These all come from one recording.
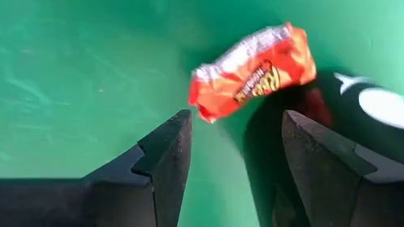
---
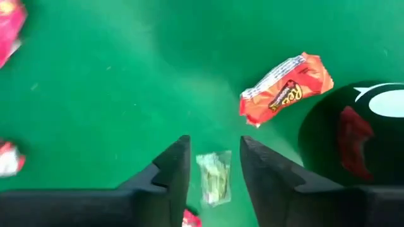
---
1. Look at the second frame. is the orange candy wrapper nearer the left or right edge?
right
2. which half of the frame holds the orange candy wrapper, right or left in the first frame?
right
